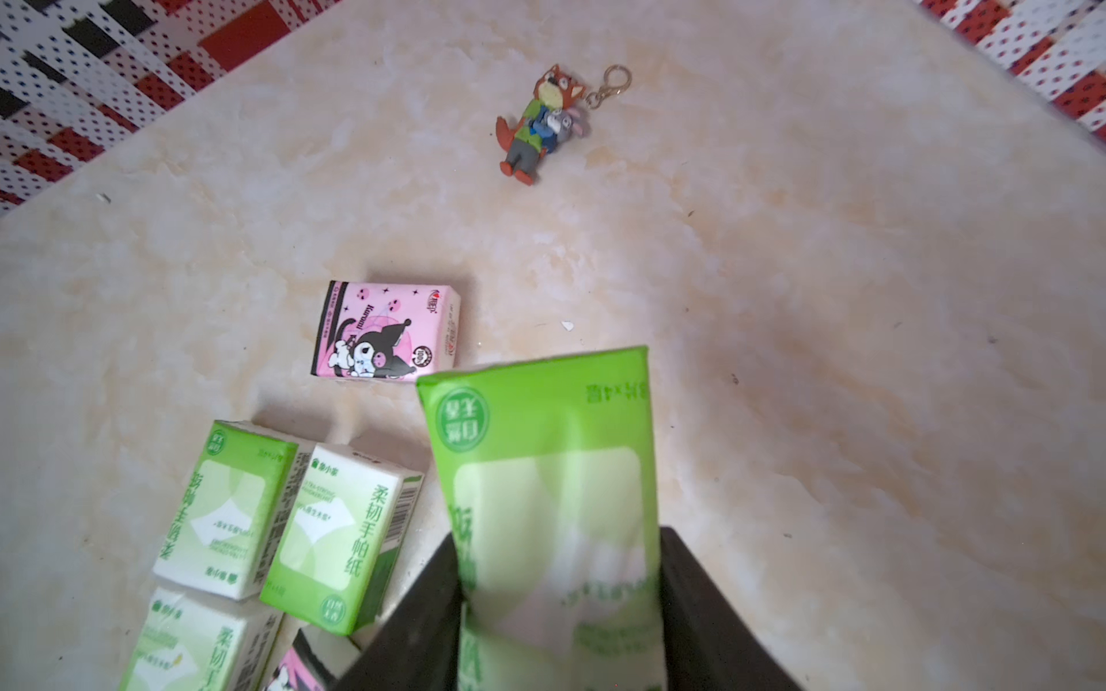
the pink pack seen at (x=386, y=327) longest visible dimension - 7.8 cm
